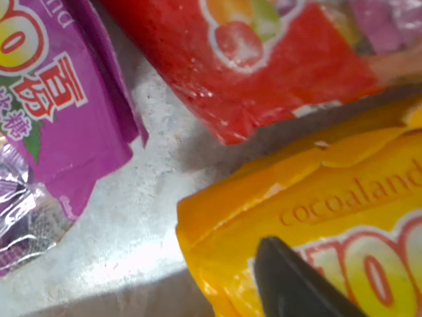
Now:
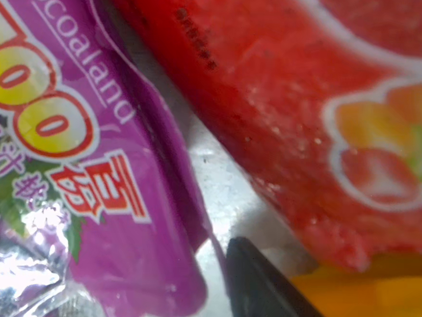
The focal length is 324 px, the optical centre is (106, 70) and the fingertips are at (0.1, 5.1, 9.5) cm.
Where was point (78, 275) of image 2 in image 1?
[38, 176]
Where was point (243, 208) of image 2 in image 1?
[182, 135]
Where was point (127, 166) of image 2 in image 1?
[69, 64]
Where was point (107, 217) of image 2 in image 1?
[58, 113]
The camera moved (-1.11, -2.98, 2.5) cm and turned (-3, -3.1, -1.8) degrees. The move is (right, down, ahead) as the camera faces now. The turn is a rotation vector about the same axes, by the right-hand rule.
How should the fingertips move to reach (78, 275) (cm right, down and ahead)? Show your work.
Same point in image 1: (38, 176)
Lens distortion: small
Corrected for the turn = (38, 176) rotated by (3, 3.1, 1.8) degrees = (54, 155)
Parallax in y = 155 - 275 = -120 px
Pixels from centre = 155 - 70 = 85 px
Depth = (focal length * move down - pixels from centre * move ahead) / parallax = (324 * (-2.98) - 85 * 2.5) / (-120) = (-965.52 - 212.5) / (-120) = -1178.02 / (-120) = 9.8 cm
Right of the camera: about -0.9 cm
Down from the camera: about 5.8 cm
From the fingertips = (right, down, depth) - fingertips = (-0.9, 5.8, 9.8) - (0.1, 5.1, 9.5) = (-1.0, 0.7, 0.3) cm
Between the fingers? yes
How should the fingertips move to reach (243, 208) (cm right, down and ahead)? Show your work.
Same point in image 1: (182, 135)
Lens distortion: small
Corrected for the turn = (182, 135) rotated by (3, 3.1, 1.8) degrees = (198, 121)
Parallax in y = 121 - 208 = -87 px
Pixels from centre = 121 - 70 = 51 px
Depth = (focal length * move down - pixels from centre * move ahead) / parallax = (324 * (-2.98) - 51 * 2.5) / (-87) = (-965.52 - 127.5) / (-87) = -1093.02 / (-87) = 12.6 cm
Right of the camera: about 5.3 cm
Down from the camera: about 5.0 cm
From the fingertips = (right, down, depth) - fingertips = (5.3, 5.0, 12.6) - (0.1, 5.1, 9.5) = (5.2, -0.1, 3.1) cm
Between the fingers? no
